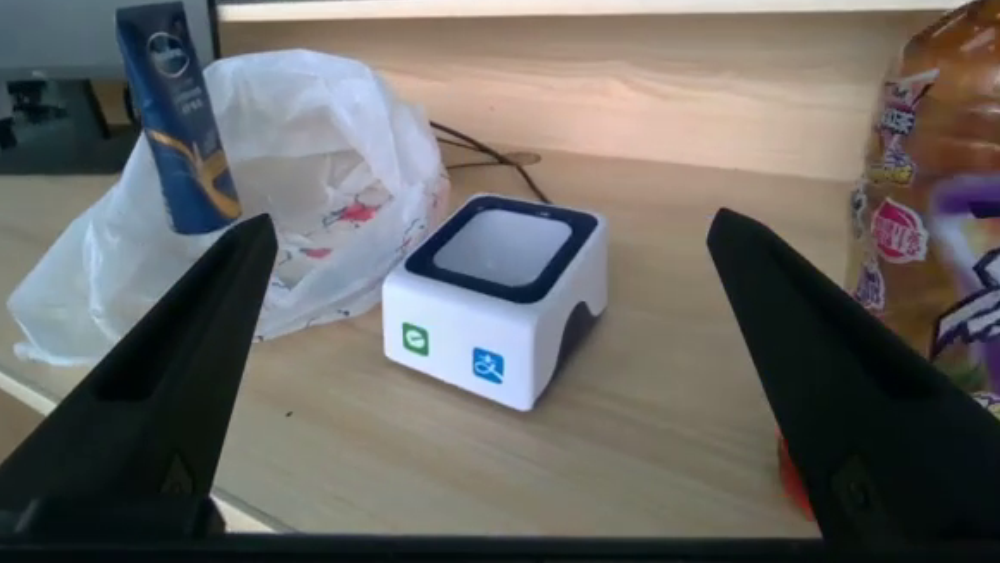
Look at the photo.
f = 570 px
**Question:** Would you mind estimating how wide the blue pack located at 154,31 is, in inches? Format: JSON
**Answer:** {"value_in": 2.1}

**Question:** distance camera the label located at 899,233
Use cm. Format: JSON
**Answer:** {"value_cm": 16.9}

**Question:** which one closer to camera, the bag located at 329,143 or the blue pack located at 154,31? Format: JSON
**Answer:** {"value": "blue pack"}

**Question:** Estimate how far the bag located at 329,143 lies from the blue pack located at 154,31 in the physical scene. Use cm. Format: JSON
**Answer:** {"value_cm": 18.2}

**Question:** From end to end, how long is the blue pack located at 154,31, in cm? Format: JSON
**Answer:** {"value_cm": 16.8}

